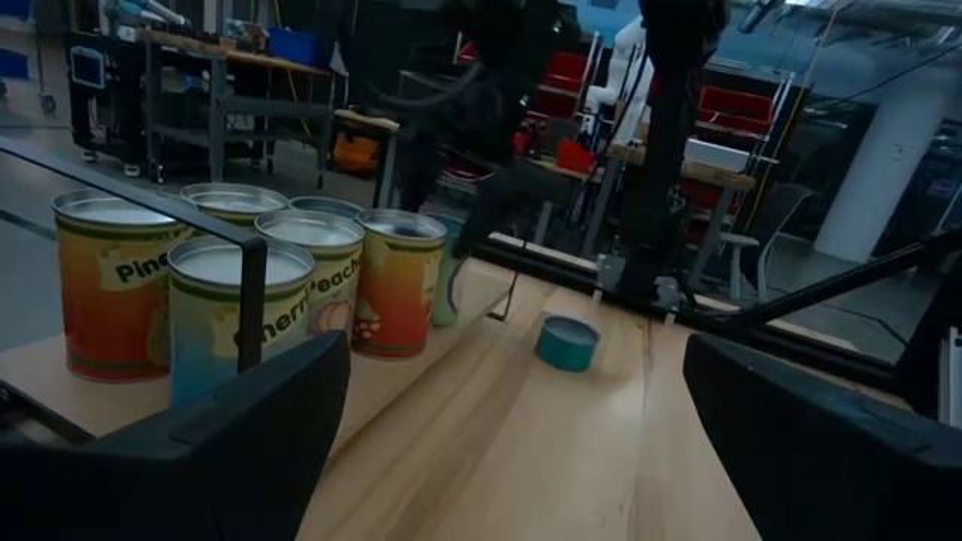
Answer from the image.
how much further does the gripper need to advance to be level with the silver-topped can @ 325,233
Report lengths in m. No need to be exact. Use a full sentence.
The gripper's remaining advance to be level with the silver-topped can @ 325,233 is 0.21 meters.
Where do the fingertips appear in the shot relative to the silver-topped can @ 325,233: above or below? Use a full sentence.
In the shot, the fingertips are below the silver-topped can @ 325,233.
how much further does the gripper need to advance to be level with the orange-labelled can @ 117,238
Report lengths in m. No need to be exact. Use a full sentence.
The gripper's remaining advance to be level with the orange-labelled can @ 117,238 is 0.15 meters.
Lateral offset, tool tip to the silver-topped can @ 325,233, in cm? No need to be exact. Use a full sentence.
The side-to-side move that centers the gripper on the silver-topped can @ 325,233 is 12 centimeters left.
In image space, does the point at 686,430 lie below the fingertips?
Yes.
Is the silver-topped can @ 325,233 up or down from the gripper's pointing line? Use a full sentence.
In gripper coordinates, pointing straight at the silver-topped can @ 325,233 requires the gripper to move down.
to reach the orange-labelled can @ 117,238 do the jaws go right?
no
